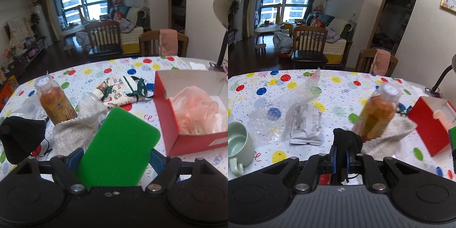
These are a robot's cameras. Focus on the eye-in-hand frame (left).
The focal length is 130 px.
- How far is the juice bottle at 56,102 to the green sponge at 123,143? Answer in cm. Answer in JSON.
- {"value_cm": 19.3}
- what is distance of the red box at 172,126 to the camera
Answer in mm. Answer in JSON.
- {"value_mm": 235}
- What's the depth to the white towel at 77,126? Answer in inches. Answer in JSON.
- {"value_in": 11.6}
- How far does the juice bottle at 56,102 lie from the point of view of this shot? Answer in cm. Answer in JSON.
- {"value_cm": 26.0}
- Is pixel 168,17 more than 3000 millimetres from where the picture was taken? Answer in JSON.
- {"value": false}
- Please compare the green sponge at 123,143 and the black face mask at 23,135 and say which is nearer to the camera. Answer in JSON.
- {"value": "green sponge"}
